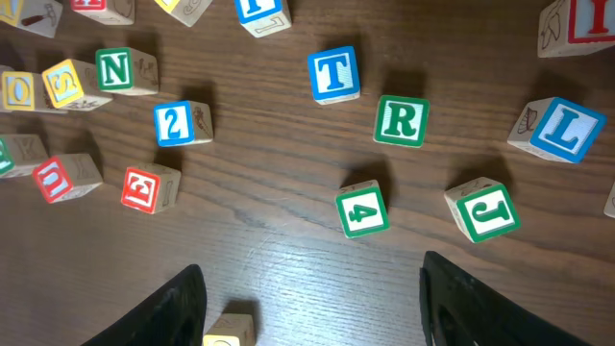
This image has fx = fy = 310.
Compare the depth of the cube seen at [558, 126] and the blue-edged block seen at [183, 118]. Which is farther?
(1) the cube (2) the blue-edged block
2
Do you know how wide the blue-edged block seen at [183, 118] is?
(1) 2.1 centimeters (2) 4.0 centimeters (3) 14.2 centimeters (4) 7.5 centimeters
2
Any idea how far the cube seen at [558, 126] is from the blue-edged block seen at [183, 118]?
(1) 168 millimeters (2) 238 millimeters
2
